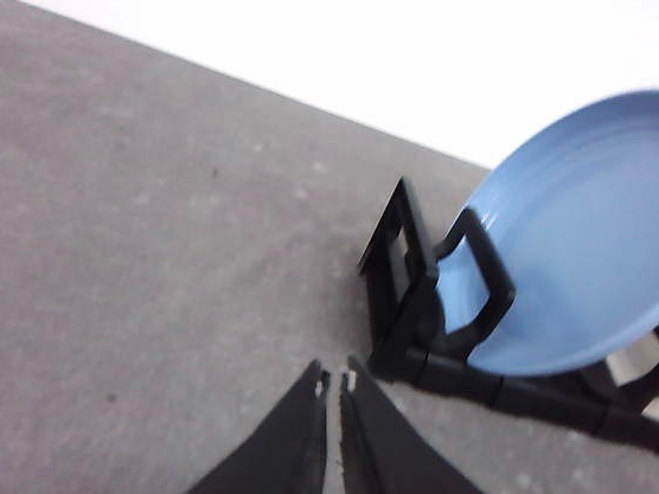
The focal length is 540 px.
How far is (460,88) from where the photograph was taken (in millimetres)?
705

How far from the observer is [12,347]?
25.1 cm

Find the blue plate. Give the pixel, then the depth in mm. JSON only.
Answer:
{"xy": [586, 238], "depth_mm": 339}

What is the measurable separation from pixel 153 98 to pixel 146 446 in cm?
40.5

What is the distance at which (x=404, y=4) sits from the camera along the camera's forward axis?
0.65m

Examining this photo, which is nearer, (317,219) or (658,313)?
(658,313)

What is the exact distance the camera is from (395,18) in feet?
2.17

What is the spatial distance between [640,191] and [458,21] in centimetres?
41.9

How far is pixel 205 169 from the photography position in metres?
0.46

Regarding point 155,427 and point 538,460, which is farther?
point 538,460

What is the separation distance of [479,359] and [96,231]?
0.25 metres

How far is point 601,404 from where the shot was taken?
1.119 feet

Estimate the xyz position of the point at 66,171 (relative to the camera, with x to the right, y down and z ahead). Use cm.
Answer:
(-18.6, -5.4, 38.5)

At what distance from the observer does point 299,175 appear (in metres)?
0.52

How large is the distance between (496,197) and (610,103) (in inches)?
3.95

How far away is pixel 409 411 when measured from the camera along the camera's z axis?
30.6cm

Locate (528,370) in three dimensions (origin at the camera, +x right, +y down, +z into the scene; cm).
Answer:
(10.5, 6.5, 28.5)

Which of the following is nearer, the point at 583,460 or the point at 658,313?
the point at 658,313
